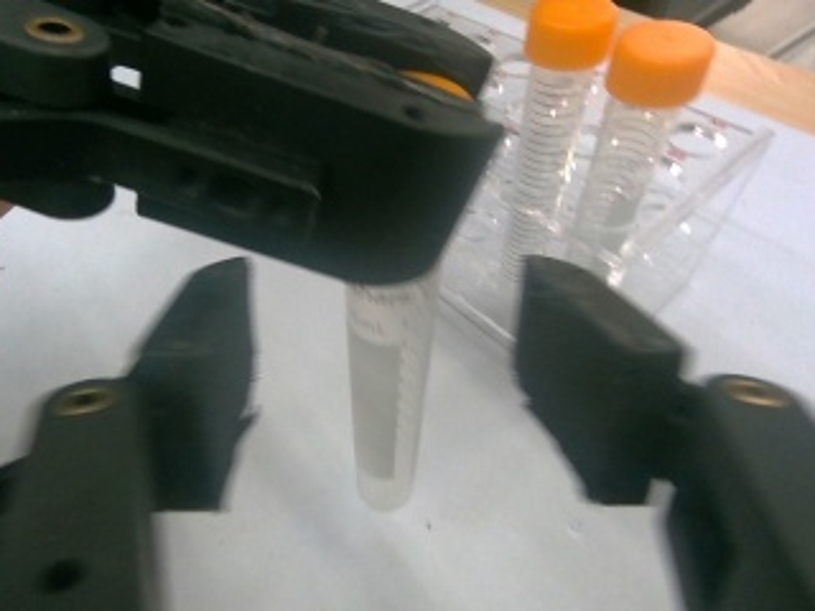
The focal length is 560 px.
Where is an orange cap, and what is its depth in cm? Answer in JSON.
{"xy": [663, 54], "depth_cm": 12.0}
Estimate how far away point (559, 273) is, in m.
0.111
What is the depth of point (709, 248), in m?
0.242
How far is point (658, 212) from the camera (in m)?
0.158
